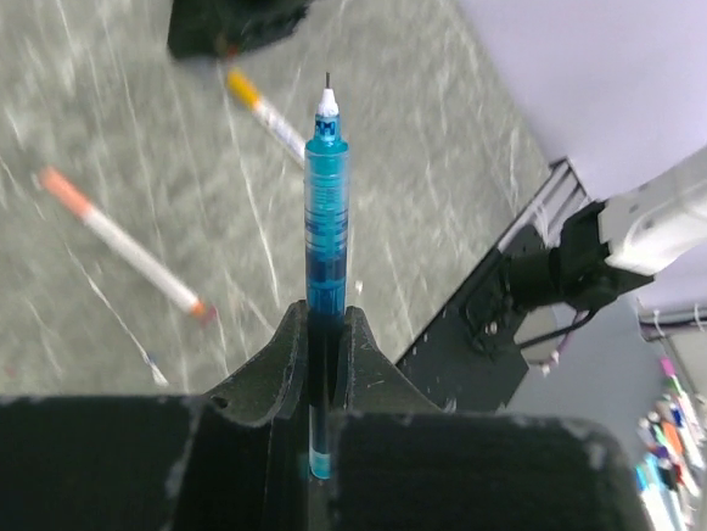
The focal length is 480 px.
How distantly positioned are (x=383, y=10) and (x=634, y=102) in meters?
0.37

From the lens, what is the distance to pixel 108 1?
0.33 metres

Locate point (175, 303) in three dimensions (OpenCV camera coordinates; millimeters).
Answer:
(-117, 25, 313)

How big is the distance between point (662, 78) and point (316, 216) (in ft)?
2.25

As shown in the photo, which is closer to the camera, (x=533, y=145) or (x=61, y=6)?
(x=61, y=6)

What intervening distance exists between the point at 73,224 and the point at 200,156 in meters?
0.10

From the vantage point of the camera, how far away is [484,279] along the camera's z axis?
518 mm

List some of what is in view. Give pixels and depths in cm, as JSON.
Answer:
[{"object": "dark blue pen", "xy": [326, 202], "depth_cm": 9.9}]

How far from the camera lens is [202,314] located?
0.32 metres

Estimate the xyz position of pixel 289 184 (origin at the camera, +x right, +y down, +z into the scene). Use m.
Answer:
(-0.053, -0.067, 0.394)

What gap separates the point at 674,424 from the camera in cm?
70.2

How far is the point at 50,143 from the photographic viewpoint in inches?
11.35

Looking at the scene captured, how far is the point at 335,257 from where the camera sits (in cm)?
10.8

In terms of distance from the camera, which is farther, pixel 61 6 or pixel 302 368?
pixel 61 6

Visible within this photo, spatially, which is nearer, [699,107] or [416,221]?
[416,221]

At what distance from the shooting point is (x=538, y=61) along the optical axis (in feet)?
2.22

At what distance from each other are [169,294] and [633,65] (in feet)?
2.09

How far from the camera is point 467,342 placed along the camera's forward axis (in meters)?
0.48
